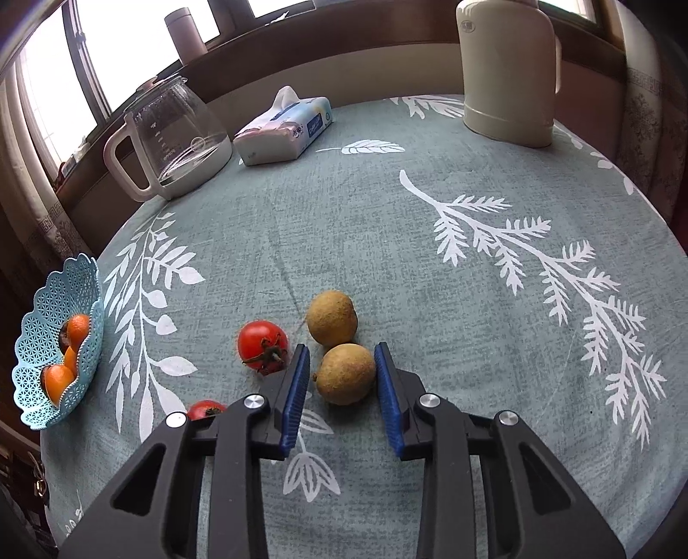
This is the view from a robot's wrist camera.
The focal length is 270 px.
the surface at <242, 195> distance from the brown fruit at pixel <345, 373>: 234 mm
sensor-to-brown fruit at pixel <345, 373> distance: 104 mm
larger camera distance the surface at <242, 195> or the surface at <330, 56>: the surface at <330, 56>
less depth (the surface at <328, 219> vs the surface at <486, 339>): the surface at <486, 339>
